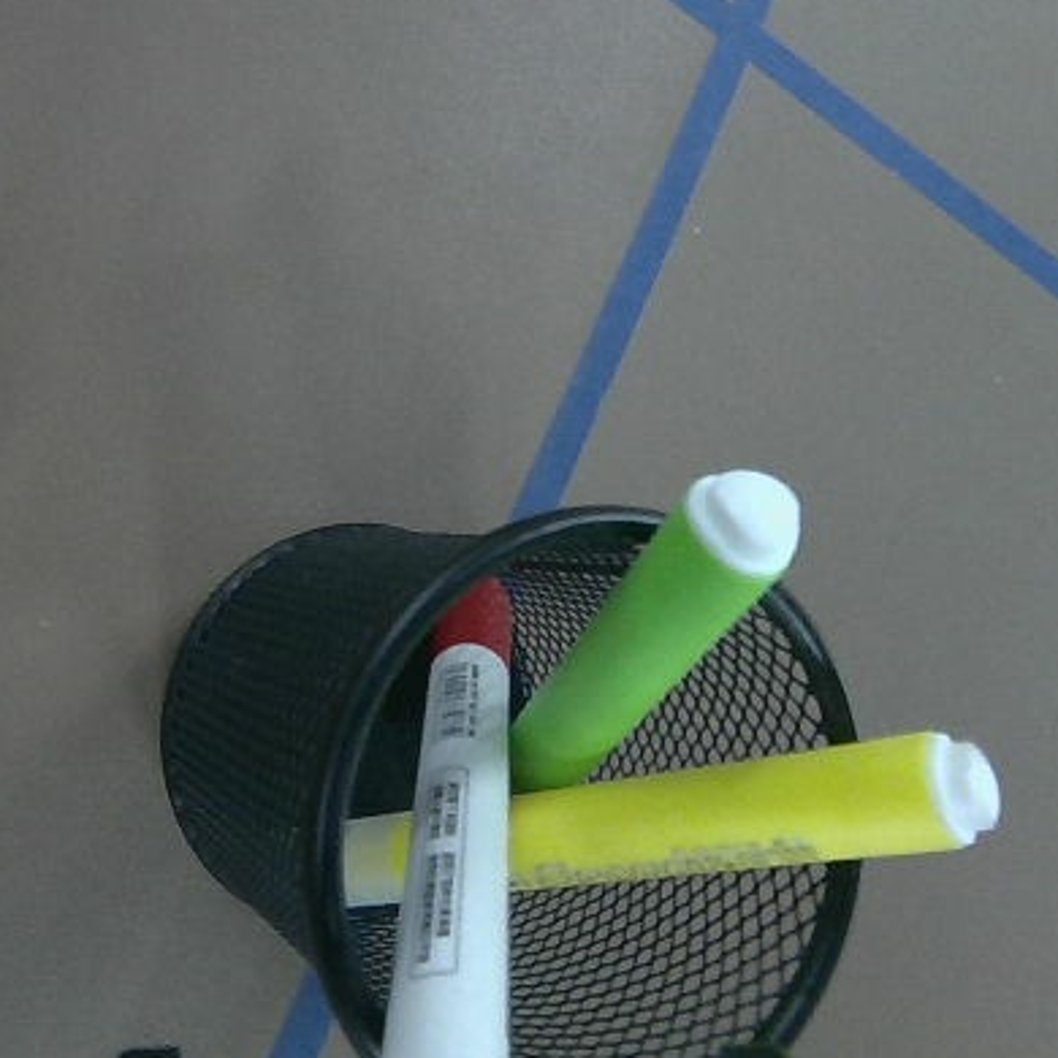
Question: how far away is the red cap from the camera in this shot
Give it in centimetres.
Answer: 20.7

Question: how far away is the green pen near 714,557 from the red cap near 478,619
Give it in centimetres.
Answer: 6.1

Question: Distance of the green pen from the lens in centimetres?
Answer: 15.3

